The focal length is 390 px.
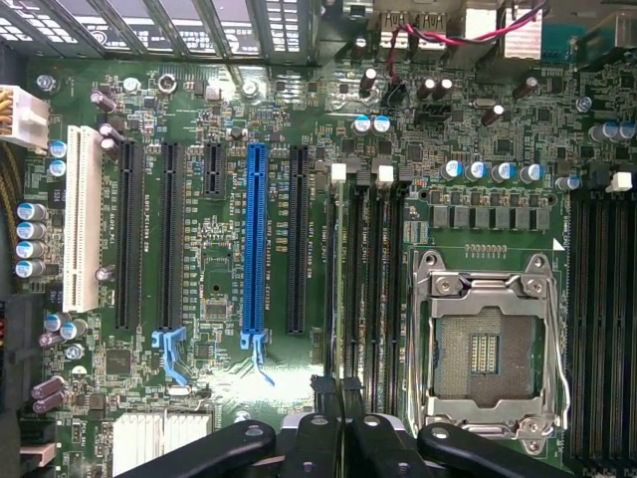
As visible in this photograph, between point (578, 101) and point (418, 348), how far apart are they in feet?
0.504

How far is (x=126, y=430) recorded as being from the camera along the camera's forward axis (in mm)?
186

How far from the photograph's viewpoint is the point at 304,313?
0.197 metres

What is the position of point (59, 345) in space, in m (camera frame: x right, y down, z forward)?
(-0.129, 0.051, 0.194)

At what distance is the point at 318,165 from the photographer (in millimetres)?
198

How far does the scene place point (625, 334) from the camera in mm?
202

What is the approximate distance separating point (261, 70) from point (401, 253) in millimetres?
117

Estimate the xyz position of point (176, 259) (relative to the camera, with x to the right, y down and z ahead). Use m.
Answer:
(-0.070, 0.008, 0.196)

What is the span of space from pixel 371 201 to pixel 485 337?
90mm

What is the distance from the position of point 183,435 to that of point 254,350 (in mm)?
56

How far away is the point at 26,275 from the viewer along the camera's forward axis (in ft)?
0.609

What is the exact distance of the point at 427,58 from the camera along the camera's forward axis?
0.196 metres

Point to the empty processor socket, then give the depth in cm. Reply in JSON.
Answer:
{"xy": [485, 348], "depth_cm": 19.9}

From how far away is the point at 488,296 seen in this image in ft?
0.638

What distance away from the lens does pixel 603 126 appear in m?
0.197
